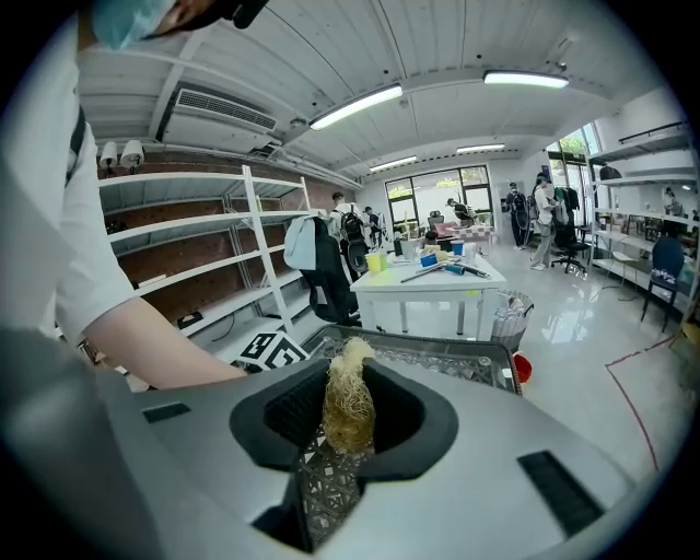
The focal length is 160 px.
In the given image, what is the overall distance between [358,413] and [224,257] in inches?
93.08

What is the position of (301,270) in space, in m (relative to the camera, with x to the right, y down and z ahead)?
(-0.372, -0.045, 1.312)

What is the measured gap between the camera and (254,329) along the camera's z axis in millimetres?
1698

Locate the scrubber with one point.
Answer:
(347,396)

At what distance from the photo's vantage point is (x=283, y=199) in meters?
2.719

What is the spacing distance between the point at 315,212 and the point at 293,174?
4.006 ft

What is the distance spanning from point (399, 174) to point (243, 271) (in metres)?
4.992

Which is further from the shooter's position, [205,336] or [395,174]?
[395,174]

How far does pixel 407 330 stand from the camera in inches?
57.83

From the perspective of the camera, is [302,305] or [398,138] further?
[398,138]

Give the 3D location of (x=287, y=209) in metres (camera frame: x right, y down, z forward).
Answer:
(-1.093, -1.221, 2.791)

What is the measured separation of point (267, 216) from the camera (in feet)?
5.740

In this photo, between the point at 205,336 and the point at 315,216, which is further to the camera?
the point at 205,336

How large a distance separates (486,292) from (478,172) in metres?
5.636

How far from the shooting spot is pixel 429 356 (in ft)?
1.288

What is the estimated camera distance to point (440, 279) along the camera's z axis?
0.578 m

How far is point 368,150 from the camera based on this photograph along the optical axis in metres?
3.343

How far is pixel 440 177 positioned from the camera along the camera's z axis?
4136 millimetres
